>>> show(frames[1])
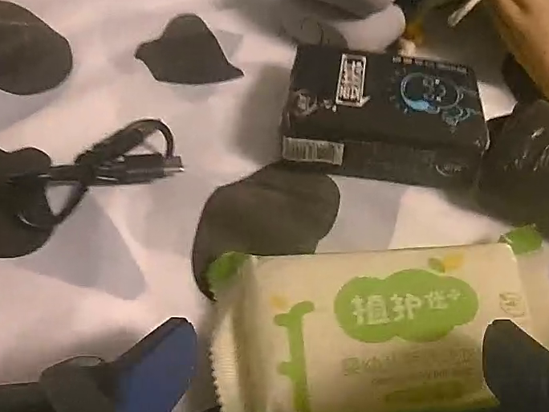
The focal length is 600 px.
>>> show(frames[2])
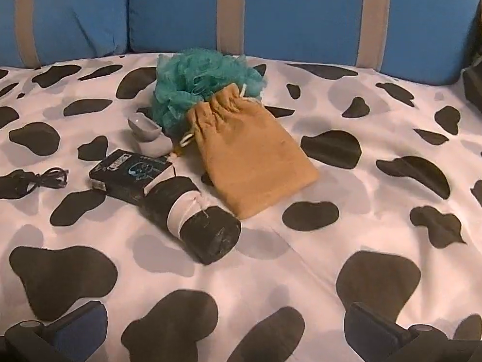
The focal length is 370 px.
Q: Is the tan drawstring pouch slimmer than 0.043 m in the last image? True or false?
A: False.
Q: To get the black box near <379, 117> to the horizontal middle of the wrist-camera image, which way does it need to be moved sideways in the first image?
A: Left.
